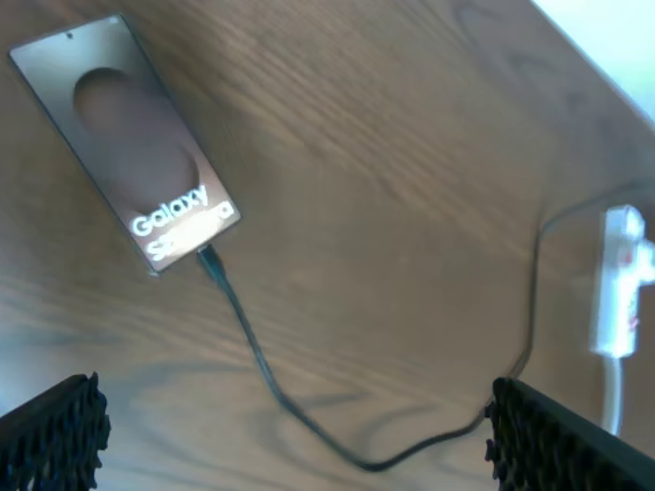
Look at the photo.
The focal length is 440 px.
### Which object, the spot at x=199, y=415 or the spot at x=281, y=198, has more distance to the camera?
the spot at x=281, y=198

### What distance is the spot at x=232, y=442 from the camera at in cm?
31.9cm

### Answer this for the image: the spot at x=541, y=53 closer to the camera than the spot at x=165, y=157? Return a boolean.
false

### In terms of depth, which comes first from the camera: the spot at x=577, y=222 or the spot at x=232, y=210?
the spot at x=232, y=210

